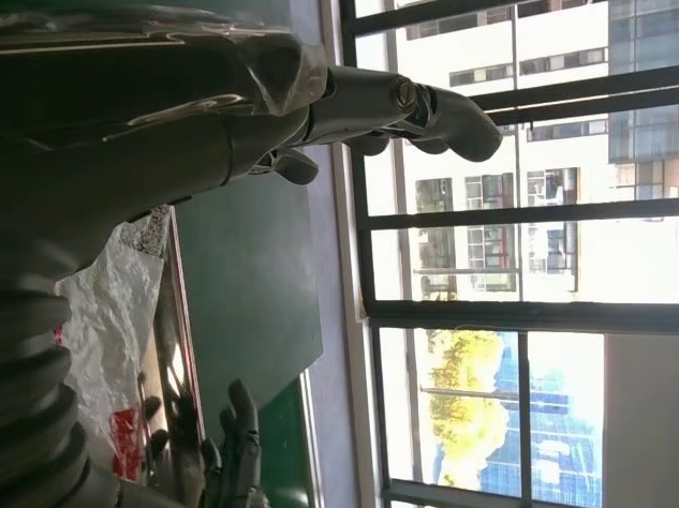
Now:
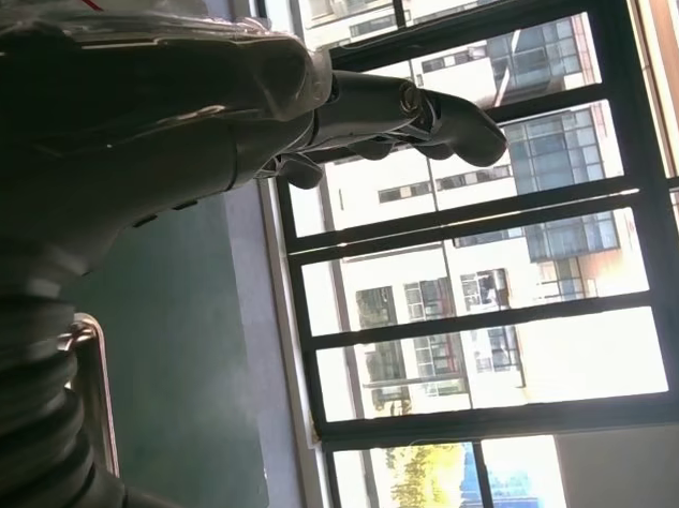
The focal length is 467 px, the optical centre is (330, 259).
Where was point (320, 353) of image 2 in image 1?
[374, 233]
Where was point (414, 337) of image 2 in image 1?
[469, 228]
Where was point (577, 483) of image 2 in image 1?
[618, 383]
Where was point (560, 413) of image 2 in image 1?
[615, 314]
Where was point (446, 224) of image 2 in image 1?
[523, 106]
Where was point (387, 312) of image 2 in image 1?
[444, 204]
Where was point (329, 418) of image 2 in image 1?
[378, 297]
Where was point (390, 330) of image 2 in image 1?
[446, 217]
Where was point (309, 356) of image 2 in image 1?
[364, 235]
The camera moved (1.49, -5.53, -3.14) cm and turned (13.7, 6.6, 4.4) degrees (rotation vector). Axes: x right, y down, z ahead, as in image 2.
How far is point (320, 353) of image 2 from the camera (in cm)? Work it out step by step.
Same point in image 1: (374, 233)
Lens distortion: small
Corrected for the turn = (374, 233) rotated by (-13.7, -6.6, -4.4) degrees = (322, 344)
Disparity in y = 344 - 353 = -9 px, too small to triangulate
Depth by eye ≈ 328.5 cm
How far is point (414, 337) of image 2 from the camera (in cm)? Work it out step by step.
Same point in image 1: (469, 228)
Lens distortion: small
Corrected for the turn = (469, 228) rotated by (-13.7, -6.6, -4.4) degrees = (415, 331)
Disparity in y = 331 - 337 = -6 px, too small to triangulate
Depth by eye ≈ 303.2 cm
